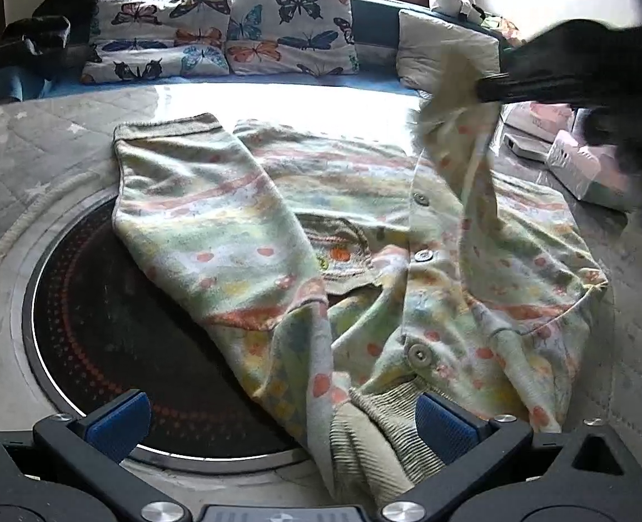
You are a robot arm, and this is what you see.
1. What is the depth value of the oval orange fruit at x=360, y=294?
oval orange fruit not visible
2. Quick one: depth of the round black hob at x=103, y=326?
19.5 cm
3. distance the spot at pixel x=352, y=487 and the ribbed hem at x=376, y=437
2.0 cm
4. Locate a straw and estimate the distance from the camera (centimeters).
not in this picture
5. Give a pixel on the small patterned cardigan, and its distance along the optical axis in centimeters.
x=337, y=248, 26.9 cm
6. Quick one: depth of the spot at pixel x=70, y=41?
131.4 cm
7. How much distance separates the camera from the spot at pixel x=8, y=125?
35.0 cm
